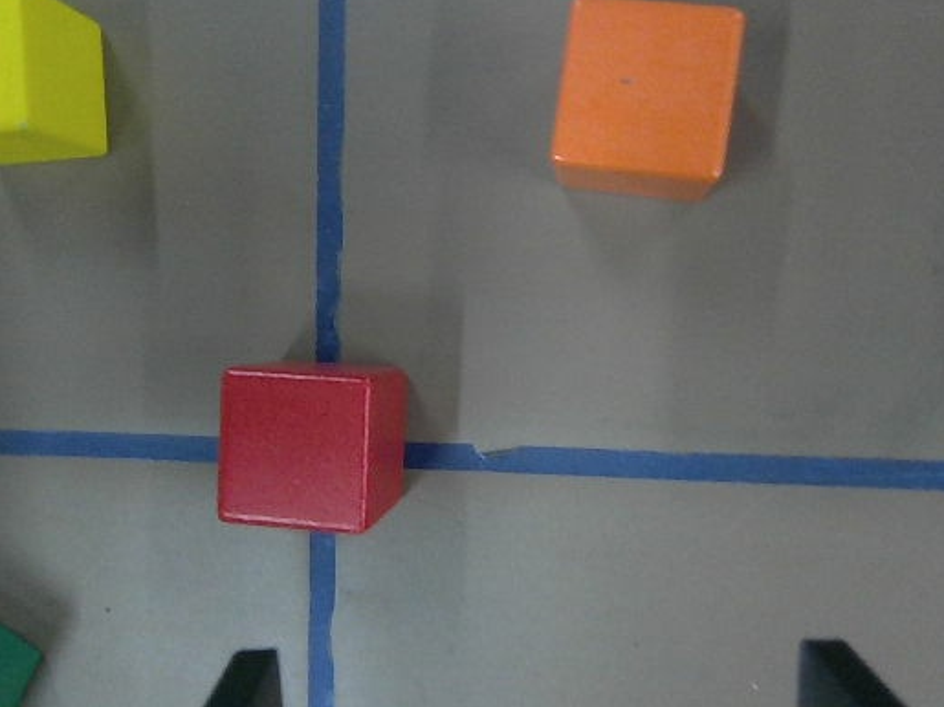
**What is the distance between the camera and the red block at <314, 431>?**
~10.4 inches

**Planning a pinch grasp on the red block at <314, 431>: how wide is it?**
~2.4 inches

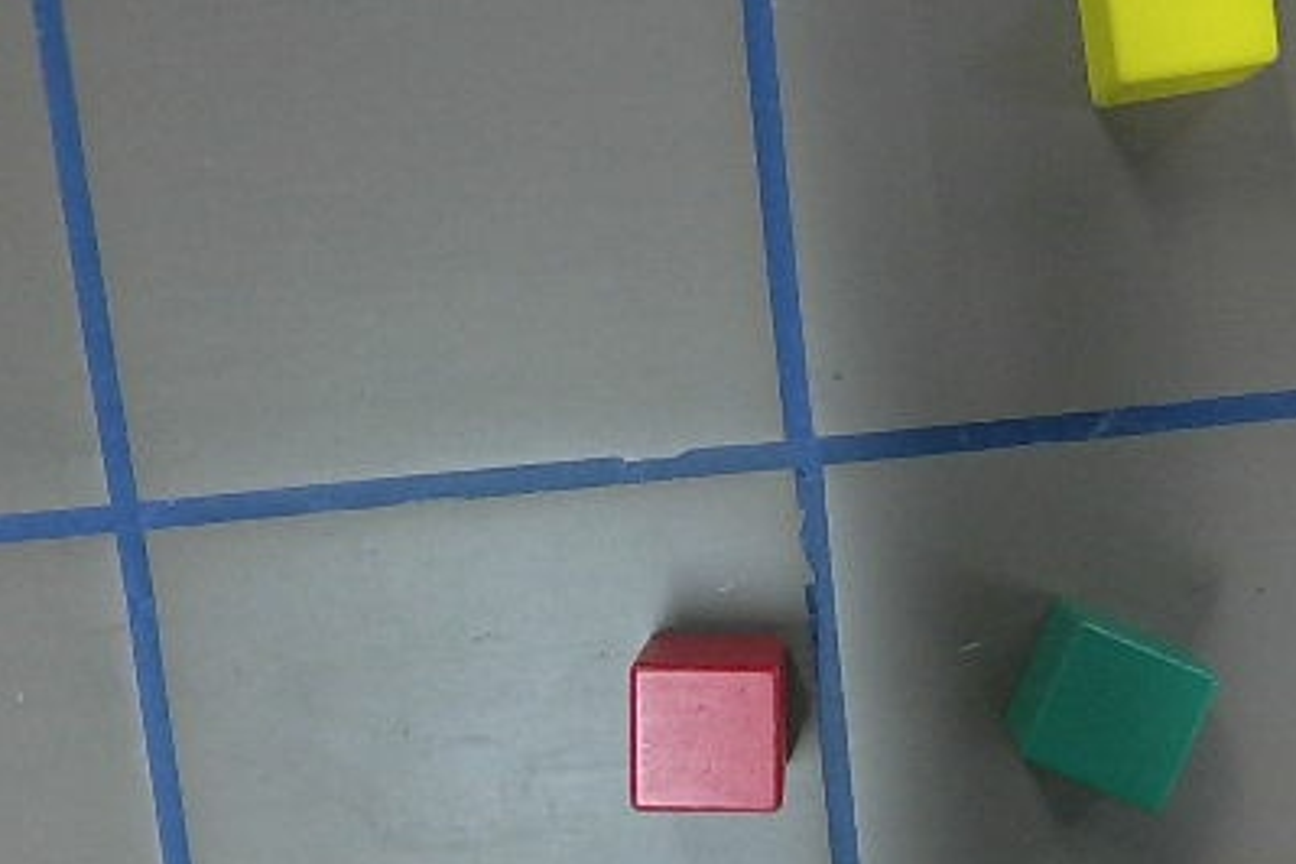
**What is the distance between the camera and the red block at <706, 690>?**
~18.9 inches

